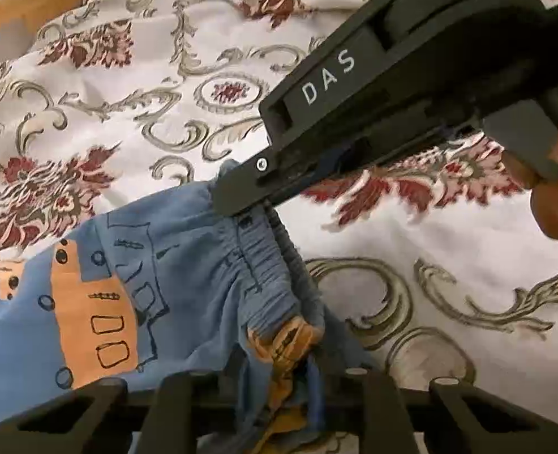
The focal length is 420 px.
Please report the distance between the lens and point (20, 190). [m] 0.375 m
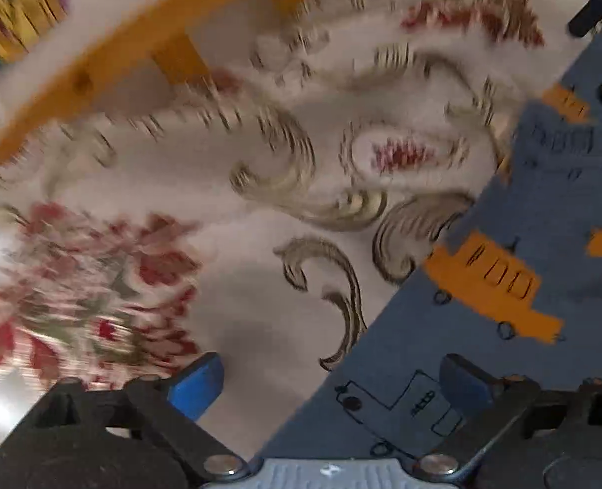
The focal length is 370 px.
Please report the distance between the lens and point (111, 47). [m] 0.330 m
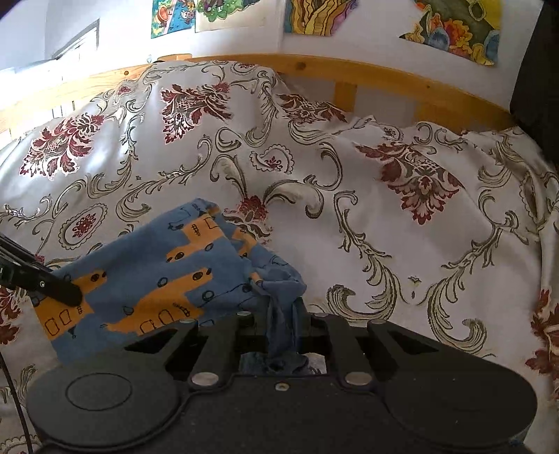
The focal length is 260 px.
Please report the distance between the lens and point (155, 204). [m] 0.316 m
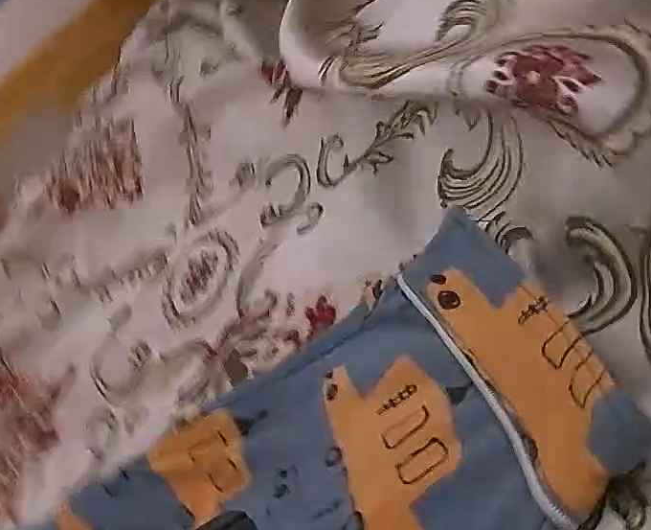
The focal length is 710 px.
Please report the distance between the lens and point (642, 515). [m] 0.150 m
